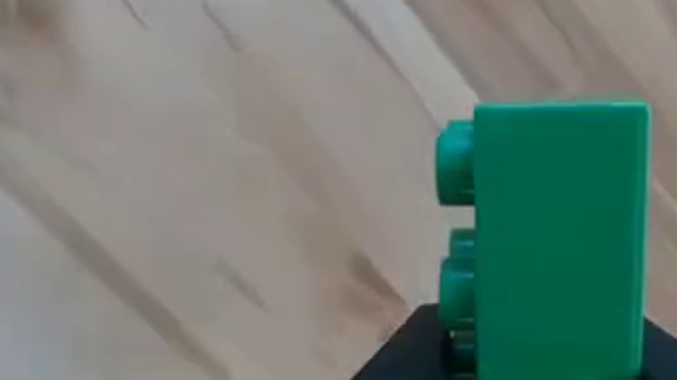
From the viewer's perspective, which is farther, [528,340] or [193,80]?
[193,80]

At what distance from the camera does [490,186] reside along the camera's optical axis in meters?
0.08

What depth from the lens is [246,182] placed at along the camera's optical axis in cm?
16.1

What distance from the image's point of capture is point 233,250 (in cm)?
16.5

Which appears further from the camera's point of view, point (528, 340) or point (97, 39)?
point (97, 39)

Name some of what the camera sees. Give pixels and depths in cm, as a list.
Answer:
- green block [562,299]: 7.5 cm

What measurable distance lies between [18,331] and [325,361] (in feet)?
0.23

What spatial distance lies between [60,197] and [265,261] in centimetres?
4.6

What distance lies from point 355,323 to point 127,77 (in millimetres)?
75

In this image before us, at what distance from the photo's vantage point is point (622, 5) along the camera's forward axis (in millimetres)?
149

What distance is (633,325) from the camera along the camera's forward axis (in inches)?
2.92

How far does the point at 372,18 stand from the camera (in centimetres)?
15.2

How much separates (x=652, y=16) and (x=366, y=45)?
0.07 meters

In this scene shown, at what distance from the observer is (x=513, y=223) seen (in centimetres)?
7.6

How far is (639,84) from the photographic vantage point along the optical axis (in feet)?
0.50

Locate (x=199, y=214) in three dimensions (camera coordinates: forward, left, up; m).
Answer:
(0.163, 0.030, -0.006)

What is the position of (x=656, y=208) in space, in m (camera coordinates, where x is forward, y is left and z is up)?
(0.159, -0.077, -0.004)

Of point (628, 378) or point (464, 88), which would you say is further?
point (464, 88)
